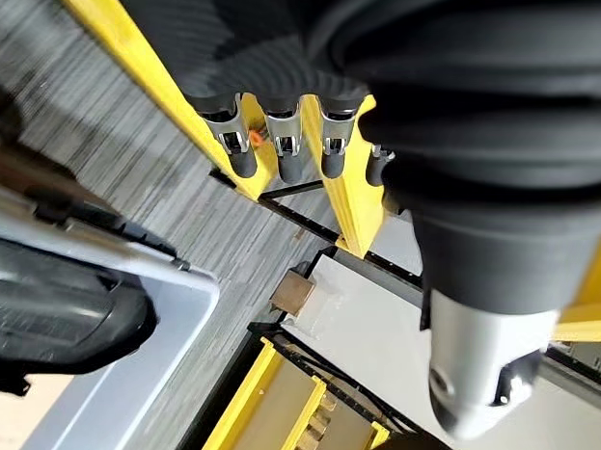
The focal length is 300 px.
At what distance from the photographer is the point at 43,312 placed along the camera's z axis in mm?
289

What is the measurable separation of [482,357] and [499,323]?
11 mm

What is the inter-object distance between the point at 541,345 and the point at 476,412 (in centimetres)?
2.3

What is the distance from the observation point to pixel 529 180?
1.88 inches

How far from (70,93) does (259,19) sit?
63.2 centimetres

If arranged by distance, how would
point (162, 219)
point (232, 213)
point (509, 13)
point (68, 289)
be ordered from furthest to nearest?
point (232, 213)
point (162, 219)
point (68, 289)
point (509, 13)

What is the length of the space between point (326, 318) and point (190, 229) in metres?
0.878

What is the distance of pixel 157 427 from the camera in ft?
3.334

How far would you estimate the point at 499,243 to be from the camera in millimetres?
52

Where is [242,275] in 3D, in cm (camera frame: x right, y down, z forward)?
(-21.9, 19.1, 113.6)

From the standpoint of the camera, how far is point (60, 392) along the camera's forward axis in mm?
357

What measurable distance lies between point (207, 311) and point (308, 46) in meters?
0.399

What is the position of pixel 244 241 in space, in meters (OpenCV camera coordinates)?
(-0.198, 0.059, 1.072)

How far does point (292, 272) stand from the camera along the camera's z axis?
4.719ft

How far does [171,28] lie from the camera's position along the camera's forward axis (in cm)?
7.5

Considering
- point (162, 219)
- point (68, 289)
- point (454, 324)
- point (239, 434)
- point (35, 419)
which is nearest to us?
point (454, 324)

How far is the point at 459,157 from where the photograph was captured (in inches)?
2.01

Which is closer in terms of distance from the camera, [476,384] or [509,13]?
[509,13]

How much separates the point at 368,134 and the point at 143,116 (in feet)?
2.335

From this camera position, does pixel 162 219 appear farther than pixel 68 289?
Yes

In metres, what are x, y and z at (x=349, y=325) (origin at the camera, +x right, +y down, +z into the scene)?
(0.245, 0.501, 1.473)

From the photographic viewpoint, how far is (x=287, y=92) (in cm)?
9.3

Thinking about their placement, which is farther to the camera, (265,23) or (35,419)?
(35,419)
